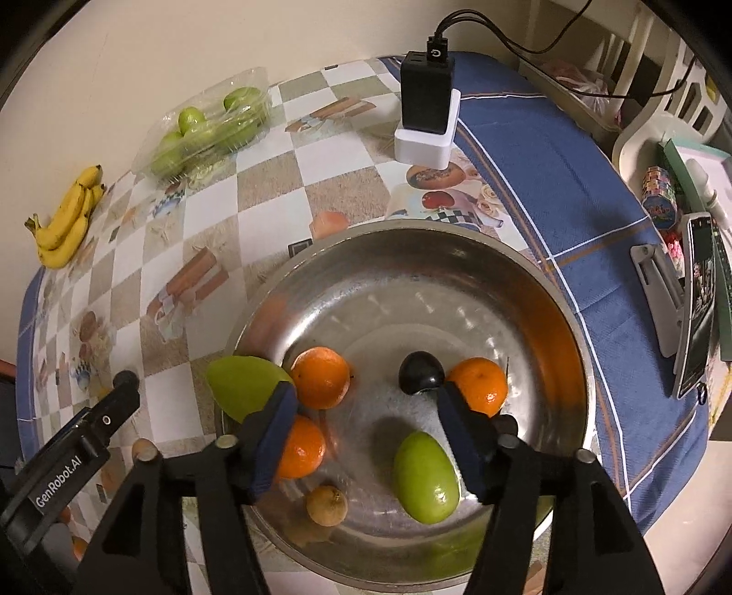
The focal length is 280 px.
the small yellow fruit at pixel (x=326, y=506) distance from viewpoint - 0.138 m
distance from camera to the steel bowl at pixel (x=412, y=284) - 0.187 m
line length the dark plum at pixel (x=421, y=372) to the steel bowl at pixel (x=412, y=284) - 0.062 m
measured depth of the surface at (x=327, y=181) - 0.227 m
camera-to-surface at (x=246, y=349) distance - 0.165 m
d(the small yellow fruit at pixel (x=326, y=506), the surface at (x=246, y=349)) - 0.109 m
